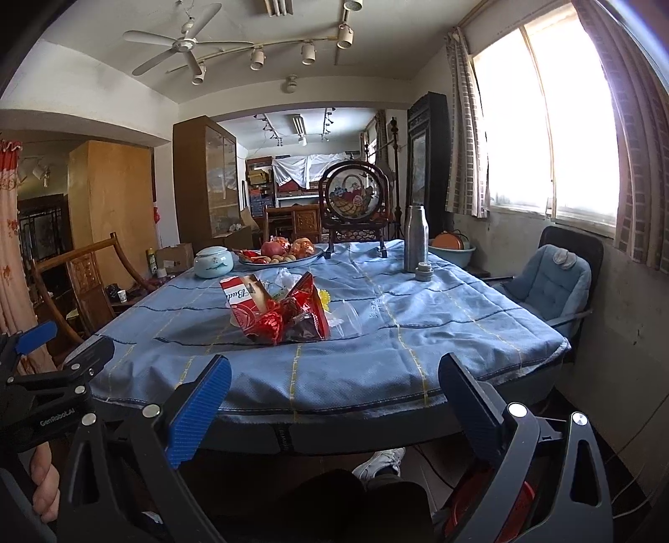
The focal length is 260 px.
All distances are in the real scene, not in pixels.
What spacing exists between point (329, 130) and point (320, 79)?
2.148 m

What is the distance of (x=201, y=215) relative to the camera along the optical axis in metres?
2.426

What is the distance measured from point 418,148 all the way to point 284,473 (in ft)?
8.248

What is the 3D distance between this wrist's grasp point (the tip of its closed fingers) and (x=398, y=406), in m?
0.190

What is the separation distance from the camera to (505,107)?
1026 millimetres

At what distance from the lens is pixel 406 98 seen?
2229 millimetres

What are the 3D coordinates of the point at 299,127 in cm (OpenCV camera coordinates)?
(-62.7, -267.2, 375.4)

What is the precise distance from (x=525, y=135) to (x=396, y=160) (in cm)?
182.6

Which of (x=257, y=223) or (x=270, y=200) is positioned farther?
(x=270, y=200)

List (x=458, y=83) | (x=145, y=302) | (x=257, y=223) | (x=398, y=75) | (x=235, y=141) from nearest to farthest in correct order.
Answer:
(x=145, y=302) → (x=458, y=83) → (x=398, y=75) → (x=235, y=141) → (x=257, y=223)

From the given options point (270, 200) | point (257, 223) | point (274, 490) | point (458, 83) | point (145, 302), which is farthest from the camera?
point (270, 200)

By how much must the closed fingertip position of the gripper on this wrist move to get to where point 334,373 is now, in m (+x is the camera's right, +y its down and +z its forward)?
(-0.003, 0.072, 0.175)

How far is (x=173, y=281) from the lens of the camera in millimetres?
744

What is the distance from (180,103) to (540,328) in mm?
3526

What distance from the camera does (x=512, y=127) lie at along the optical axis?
3.398ft

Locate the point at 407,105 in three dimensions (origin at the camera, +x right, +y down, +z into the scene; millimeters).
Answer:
(795, -2010, 2281)

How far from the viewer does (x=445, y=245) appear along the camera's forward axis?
1617mm

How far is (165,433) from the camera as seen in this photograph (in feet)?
0.202

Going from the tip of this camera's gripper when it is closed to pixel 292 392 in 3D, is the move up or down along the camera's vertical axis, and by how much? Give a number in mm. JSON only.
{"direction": "down", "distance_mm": 87}

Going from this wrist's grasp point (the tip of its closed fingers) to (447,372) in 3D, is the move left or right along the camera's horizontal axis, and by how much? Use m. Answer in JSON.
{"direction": "right", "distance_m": 0.047}

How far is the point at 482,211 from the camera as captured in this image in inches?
56.74

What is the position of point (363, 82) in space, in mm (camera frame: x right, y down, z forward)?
(293, -2211, 2151)

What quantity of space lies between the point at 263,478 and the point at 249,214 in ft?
13.948

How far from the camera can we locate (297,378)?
0.297m

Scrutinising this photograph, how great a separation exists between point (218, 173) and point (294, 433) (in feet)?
10.281

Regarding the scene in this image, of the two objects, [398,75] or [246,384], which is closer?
[246,384]
